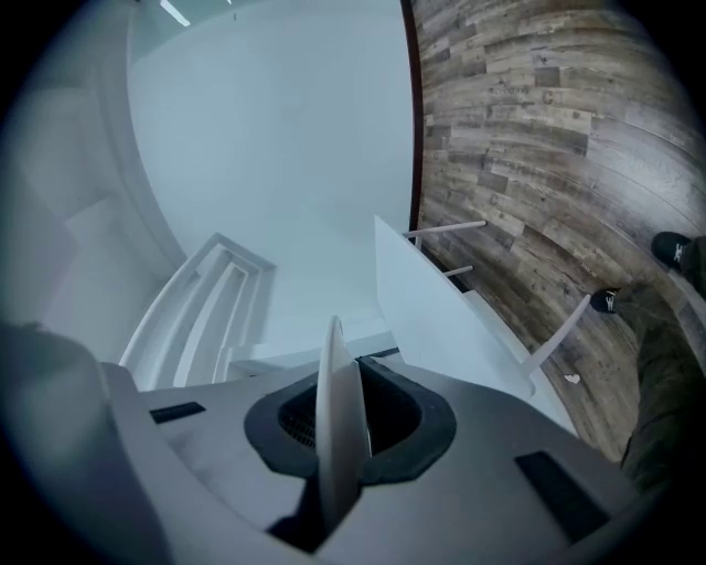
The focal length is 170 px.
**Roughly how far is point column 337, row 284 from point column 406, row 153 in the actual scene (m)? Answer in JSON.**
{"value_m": 1.27}

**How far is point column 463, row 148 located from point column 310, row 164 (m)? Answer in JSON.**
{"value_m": 1.11}

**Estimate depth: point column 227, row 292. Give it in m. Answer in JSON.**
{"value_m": 1.31}

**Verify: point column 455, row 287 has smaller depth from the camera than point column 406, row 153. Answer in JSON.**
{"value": true}

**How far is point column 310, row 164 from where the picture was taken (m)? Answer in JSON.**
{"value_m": 1.12}

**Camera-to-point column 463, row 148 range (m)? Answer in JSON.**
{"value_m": 0.82}

